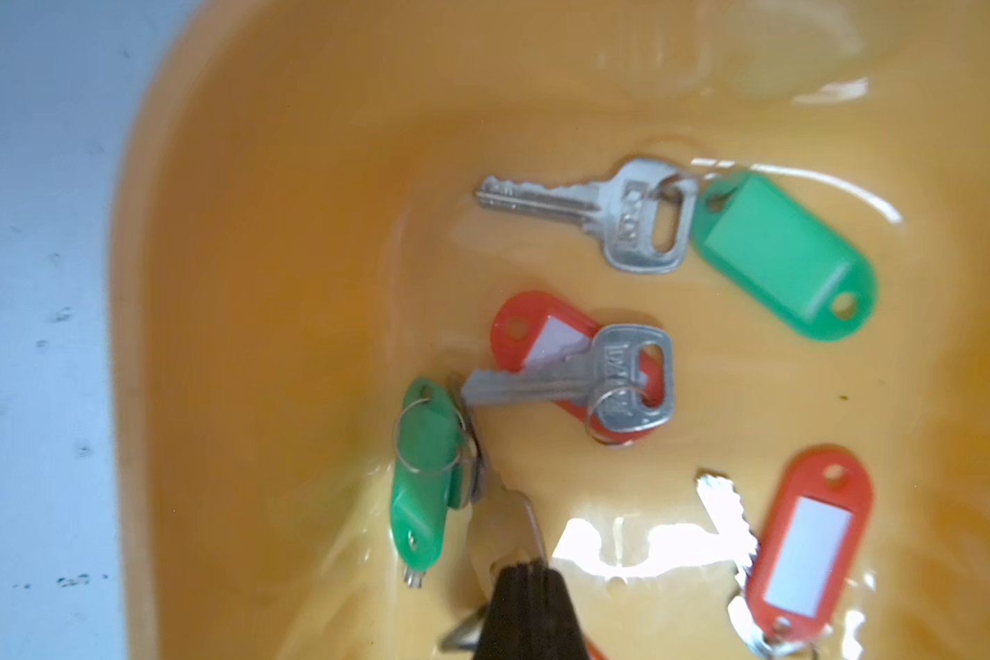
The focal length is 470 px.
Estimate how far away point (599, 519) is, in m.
0.13
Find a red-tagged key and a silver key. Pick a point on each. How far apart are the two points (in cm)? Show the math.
Red-tagged key: at (825, 497), depth ≈ 12.0 cm
Silver key: at (613, 208), depth ≈ 11.4 cm
Gap in the image plane ≈ 8.8 cm
Depth gap = 12.0 - 11.4 = 0.6 cm
Total distance = √(gap in the image plane² + depth gap²) = √(8.8² + 0.6²) = 8.8 cm
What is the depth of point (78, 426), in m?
0.14
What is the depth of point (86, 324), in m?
0.14
